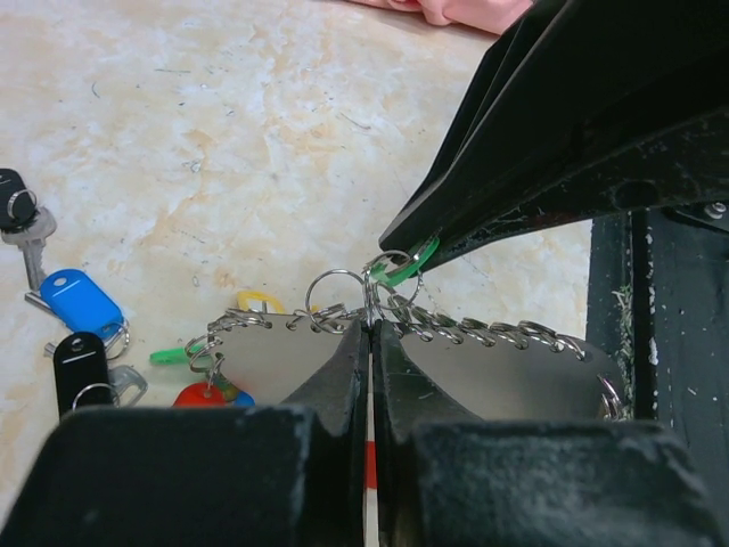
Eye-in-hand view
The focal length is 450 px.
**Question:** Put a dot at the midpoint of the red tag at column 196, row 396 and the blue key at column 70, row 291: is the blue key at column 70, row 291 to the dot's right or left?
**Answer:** left

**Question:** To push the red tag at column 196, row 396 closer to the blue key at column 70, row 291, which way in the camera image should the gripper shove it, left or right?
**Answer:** left

